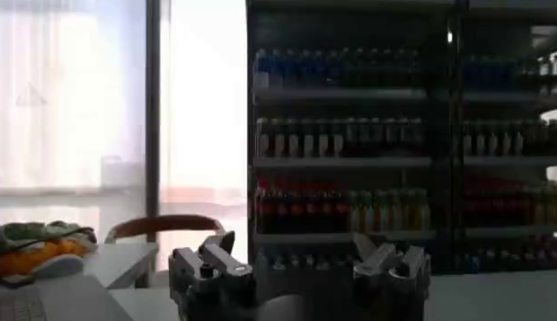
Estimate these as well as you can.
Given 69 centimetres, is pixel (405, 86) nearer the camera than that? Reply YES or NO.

NO

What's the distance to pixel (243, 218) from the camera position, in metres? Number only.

1.945

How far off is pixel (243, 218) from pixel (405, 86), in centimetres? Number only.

123.4

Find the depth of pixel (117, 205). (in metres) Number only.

1.925

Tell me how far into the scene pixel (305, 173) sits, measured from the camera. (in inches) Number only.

66.9

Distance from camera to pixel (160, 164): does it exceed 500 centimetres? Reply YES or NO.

NO

